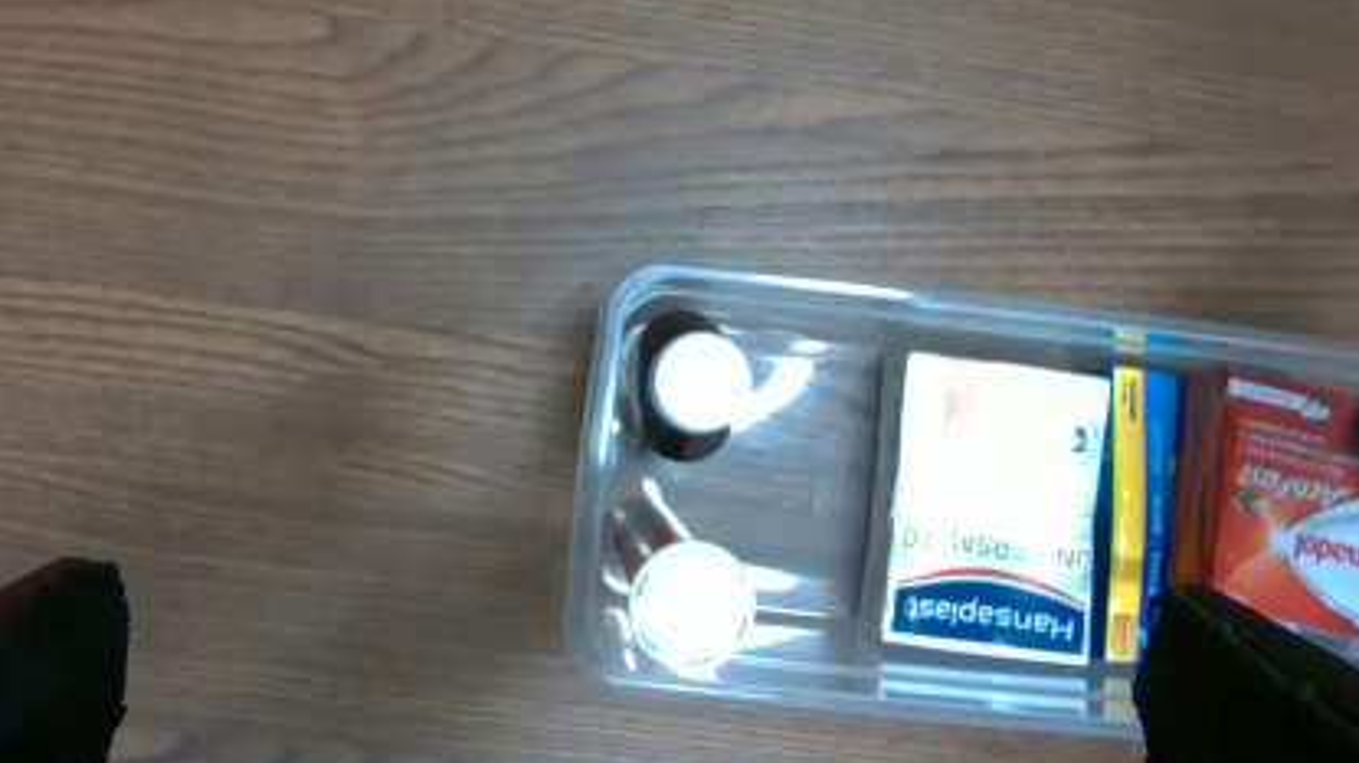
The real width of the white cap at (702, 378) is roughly 3.0 centimeters.
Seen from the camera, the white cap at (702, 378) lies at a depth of 31.8 centimeters.
